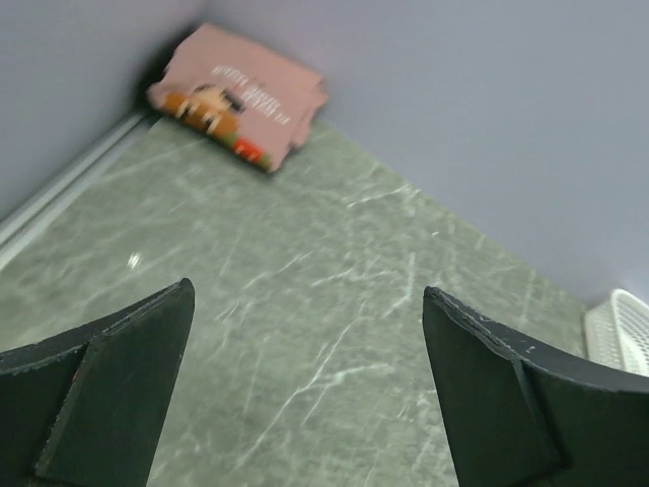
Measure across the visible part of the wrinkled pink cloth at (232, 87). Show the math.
True size ~ 22.7 cm
Endpoints: (174, 56), (308, 129)
Apparent size = sqrt((308 - 174)**2 + (129 - 56)**2) = 153 px
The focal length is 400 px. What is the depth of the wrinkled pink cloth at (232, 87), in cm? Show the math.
Depth = focal length * true size / apparent size = 400 * 22.7 / 153 = 59.3 cm
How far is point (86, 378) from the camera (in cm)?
8.2
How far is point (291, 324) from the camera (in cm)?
52.4
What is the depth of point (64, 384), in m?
0.08
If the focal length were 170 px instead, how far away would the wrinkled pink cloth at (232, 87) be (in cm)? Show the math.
Depth = focal length * true size / apparent size = 170 * 22.7 / 153 = 25.2 cm
